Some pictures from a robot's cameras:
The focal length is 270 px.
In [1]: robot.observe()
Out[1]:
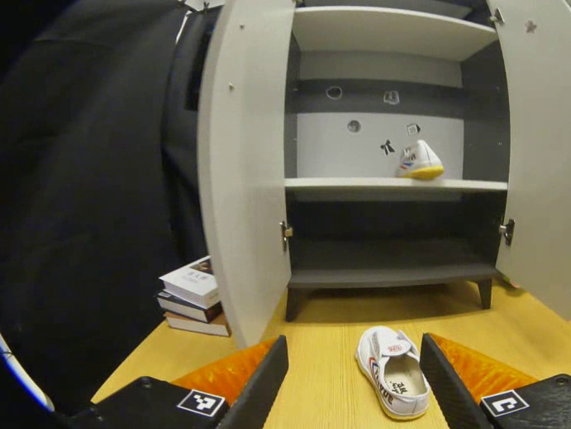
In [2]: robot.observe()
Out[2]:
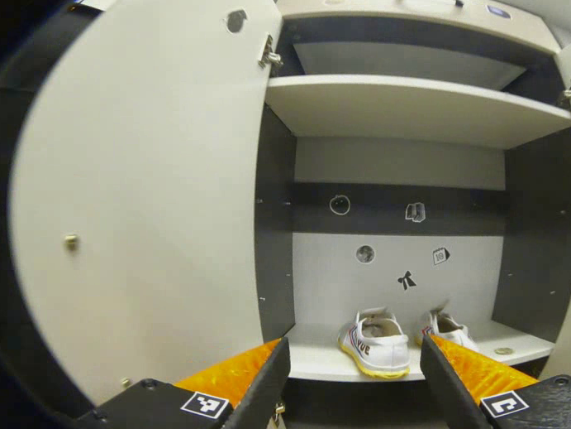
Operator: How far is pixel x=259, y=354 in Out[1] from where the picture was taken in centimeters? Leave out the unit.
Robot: 12
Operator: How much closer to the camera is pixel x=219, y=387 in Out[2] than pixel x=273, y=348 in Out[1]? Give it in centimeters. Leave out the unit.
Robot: 3
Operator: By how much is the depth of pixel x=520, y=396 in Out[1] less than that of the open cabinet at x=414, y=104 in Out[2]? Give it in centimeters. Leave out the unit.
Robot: 29
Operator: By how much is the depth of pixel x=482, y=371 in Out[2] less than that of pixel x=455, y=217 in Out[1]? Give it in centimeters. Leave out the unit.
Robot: 38
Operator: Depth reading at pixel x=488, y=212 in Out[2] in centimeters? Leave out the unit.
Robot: 47
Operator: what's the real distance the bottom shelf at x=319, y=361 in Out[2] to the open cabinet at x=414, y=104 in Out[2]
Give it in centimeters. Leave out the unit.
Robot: 47
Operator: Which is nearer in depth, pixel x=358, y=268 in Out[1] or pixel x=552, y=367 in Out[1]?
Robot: pixel x=552, y=367 in Out[1]
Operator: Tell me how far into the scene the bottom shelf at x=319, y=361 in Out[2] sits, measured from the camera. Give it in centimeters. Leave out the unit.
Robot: 35
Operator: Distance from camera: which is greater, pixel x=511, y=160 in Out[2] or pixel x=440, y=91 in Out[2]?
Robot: pixel x=511, y=160 in Out[2]
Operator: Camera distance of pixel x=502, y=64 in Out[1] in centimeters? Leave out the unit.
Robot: 24
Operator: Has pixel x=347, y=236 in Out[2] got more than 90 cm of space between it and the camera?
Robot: no
